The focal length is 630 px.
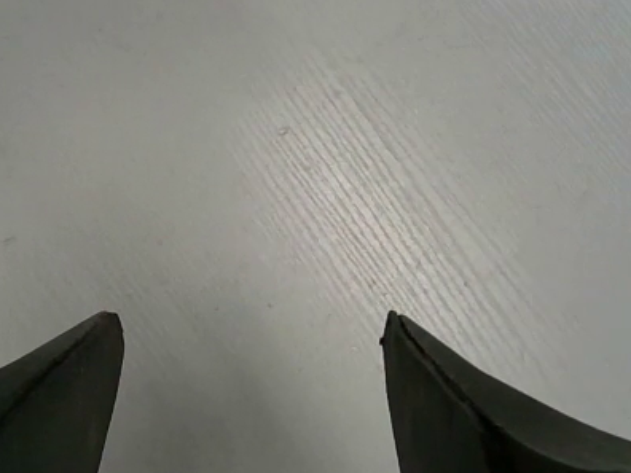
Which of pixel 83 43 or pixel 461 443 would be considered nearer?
pixel 461 443

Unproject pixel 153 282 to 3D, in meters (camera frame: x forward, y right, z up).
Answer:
(0.313, -0.082, -0.024)

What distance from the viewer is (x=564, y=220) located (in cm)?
32.3

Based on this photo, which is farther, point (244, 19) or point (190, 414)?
point (244, 19)

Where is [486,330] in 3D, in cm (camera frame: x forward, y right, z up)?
(31.6, 8.5, -4.7)

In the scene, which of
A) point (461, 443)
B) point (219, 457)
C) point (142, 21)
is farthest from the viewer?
point (142, 21)

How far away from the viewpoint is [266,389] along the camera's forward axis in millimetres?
310

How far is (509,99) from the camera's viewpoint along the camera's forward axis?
1.078 ft

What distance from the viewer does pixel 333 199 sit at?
1.052 ft

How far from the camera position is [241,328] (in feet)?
1.02

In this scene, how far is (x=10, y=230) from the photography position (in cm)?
31.4

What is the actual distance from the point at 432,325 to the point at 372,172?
83 mm

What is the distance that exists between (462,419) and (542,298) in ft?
0.81

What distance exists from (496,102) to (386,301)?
11.7 cm

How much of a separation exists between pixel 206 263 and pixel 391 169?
0.346 feet

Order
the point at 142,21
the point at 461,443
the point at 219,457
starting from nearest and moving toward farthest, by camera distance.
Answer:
the point at 461,443 < the point at 219,457 < the point at 142,21

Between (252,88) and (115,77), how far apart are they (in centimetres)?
7.2

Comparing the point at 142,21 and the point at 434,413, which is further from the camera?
the point at 142,21

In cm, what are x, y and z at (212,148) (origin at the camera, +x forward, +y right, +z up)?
(32.1, -5.3, 4.5)

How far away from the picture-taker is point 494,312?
1.040 feet

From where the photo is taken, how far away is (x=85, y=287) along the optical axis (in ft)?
1.02

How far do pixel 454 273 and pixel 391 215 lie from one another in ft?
0.14

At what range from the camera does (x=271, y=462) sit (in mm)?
306
